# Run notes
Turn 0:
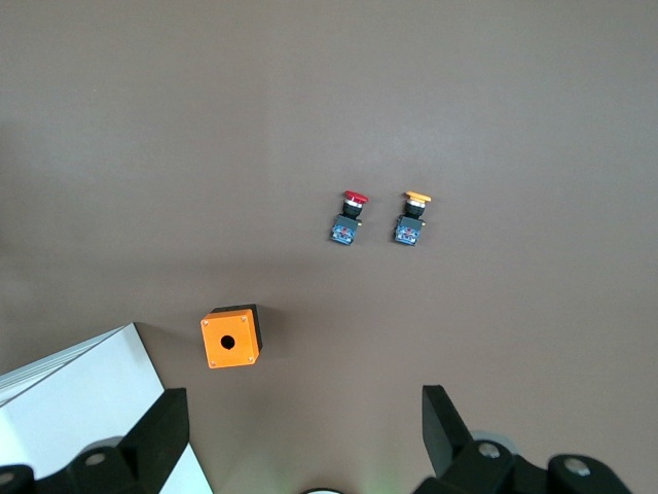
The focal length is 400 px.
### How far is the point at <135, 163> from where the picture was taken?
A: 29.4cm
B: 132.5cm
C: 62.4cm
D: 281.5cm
C

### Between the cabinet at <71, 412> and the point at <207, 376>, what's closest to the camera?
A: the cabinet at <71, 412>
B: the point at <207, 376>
A

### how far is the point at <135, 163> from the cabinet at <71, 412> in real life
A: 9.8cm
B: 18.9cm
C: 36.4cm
C

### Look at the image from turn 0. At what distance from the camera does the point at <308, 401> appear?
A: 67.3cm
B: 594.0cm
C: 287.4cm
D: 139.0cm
A

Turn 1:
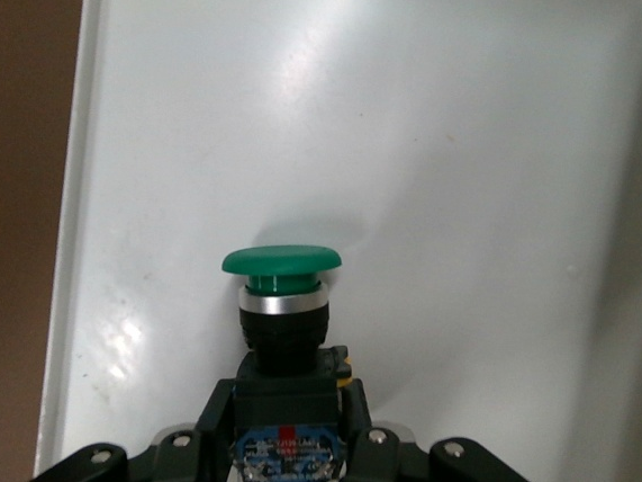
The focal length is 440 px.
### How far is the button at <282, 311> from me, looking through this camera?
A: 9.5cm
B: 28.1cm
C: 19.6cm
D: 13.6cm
D

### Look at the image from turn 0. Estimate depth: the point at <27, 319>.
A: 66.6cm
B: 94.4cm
A

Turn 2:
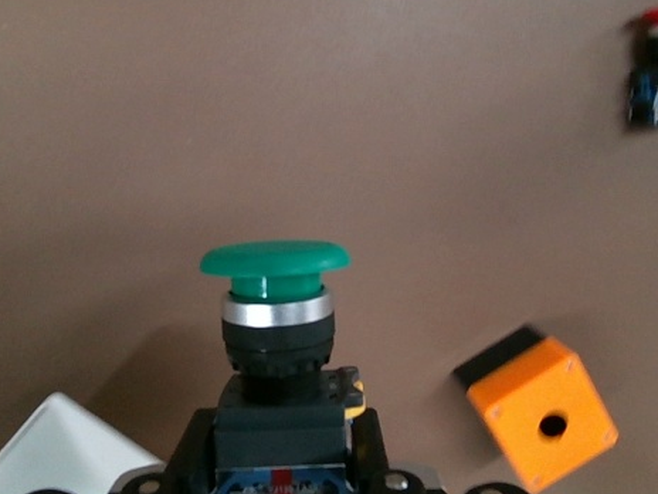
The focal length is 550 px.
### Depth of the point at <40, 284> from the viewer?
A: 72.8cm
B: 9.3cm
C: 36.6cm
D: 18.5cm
C

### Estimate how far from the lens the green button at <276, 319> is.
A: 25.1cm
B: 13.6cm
B

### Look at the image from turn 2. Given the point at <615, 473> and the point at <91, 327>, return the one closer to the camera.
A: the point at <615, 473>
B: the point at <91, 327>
B

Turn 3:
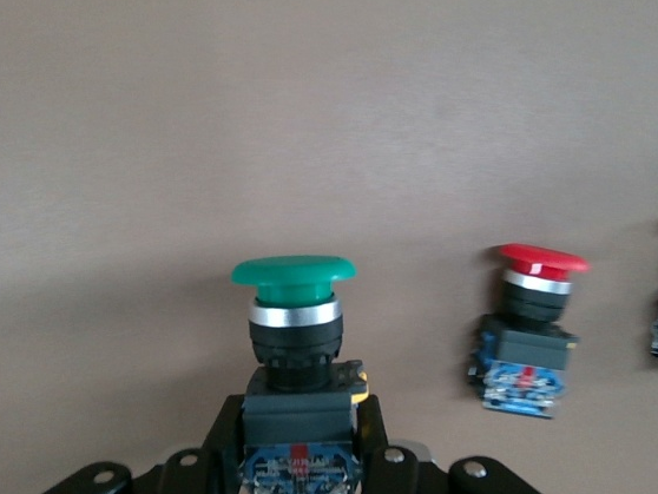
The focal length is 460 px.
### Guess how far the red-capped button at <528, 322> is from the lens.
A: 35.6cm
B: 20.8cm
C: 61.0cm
B

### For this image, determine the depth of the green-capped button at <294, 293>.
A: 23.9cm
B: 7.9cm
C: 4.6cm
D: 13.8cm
D

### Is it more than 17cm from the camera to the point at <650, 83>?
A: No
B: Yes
B

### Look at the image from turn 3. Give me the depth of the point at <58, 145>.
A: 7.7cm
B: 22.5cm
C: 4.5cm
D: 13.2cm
B

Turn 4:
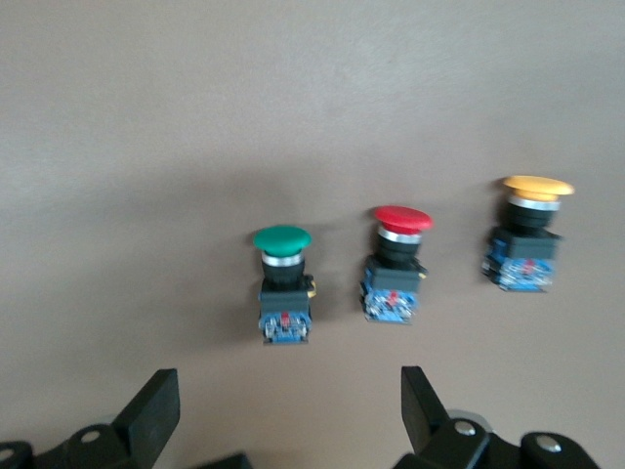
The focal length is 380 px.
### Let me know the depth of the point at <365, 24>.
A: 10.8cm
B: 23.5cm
B

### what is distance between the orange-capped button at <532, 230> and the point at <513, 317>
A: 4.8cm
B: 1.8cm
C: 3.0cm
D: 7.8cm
D

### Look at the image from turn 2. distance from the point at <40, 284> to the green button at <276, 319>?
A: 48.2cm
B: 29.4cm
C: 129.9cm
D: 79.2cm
B

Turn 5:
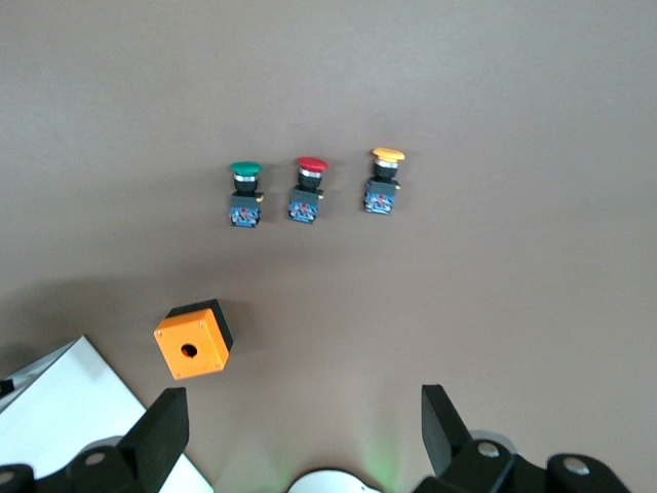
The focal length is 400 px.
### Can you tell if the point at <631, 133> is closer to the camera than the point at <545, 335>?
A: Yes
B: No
A

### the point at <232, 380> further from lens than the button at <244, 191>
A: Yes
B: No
A

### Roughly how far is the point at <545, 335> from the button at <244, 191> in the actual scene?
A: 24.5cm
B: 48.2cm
B

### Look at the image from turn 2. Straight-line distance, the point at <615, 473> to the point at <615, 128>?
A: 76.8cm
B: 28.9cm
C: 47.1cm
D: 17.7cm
B

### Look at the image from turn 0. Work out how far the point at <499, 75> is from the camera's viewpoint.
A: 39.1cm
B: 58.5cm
B

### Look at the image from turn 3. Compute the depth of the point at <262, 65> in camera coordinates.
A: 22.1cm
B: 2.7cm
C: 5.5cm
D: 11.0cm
A

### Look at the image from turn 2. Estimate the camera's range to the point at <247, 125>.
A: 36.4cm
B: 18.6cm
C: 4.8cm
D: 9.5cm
A

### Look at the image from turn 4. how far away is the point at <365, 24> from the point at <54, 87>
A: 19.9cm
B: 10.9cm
A

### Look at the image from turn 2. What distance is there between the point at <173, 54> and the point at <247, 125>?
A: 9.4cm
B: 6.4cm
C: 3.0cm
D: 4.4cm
B

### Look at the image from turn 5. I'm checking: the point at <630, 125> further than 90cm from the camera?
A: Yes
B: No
B

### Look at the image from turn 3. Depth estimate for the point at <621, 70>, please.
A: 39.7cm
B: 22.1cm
B

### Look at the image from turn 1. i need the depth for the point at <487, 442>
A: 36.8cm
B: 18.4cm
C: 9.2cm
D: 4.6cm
B

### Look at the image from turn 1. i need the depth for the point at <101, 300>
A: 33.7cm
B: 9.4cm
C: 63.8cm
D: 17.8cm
D

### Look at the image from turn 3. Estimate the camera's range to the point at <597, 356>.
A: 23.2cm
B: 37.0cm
A

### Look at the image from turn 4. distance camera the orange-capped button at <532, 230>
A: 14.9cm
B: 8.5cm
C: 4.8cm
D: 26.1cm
D

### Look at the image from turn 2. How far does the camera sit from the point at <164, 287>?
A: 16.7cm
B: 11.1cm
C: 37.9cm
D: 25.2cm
C

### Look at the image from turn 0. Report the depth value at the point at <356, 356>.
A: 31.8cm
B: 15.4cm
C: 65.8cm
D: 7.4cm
C

